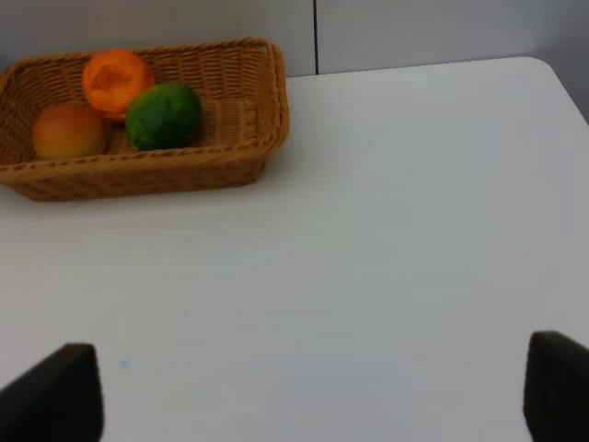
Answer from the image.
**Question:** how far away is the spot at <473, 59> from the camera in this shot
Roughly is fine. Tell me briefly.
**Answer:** Looks like 0.68 meters.

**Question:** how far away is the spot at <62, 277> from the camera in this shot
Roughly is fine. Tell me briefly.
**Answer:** Looks like 0.49 meters.

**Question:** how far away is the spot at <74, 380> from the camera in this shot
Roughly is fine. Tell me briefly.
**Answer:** Looks like 0.11 meters.

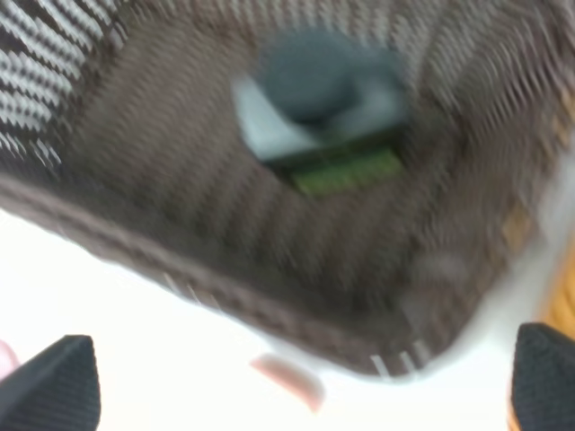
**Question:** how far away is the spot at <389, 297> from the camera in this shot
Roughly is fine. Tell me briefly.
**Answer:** Looks like 0.33 meters.

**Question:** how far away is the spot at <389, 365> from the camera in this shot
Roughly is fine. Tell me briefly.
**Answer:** Looks like 0.21 meters.

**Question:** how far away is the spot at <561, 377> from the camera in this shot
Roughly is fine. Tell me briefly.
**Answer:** Looks like 0.10 meters.

